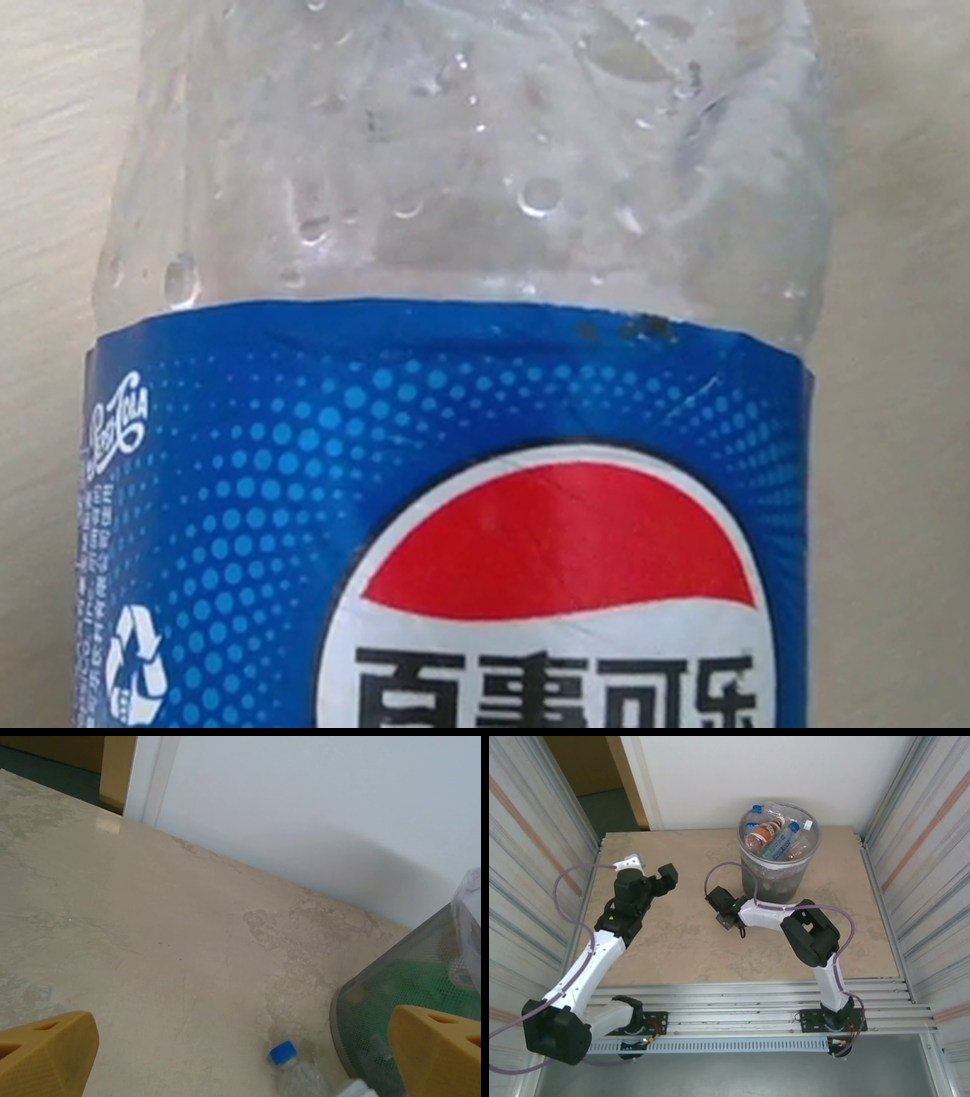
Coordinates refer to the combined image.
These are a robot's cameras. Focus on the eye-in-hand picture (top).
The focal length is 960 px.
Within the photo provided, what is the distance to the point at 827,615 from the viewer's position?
0.433 ft

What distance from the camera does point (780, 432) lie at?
0.212 feet

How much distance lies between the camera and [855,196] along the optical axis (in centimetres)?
13.8

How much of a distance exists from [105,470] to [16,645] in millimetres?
37

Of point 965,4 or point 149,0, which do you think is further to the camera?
point 965,4

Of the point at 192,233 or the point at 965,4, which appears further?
the point at 965,4

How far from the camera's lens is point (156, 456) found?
59 mm

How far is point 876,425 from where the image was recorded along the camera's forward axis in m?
0.137

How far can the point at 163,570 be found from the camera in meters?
0.057

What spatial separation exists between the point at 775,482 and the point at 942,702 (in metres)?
0.099

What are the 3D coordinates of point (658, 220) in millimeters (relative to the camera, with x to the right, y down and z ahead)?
(12, -10, 66)

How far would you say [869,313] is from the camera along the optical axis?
0.138m

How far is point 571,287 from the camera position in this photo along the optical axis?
0.202 ft

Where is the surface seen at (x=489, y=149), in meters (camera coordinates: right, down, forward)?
(0.000, -0.014, 0.065)

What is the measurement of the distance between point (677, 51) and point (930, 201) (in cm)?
8.7

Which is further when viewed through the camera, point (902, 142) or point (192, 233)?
point (902, 142)
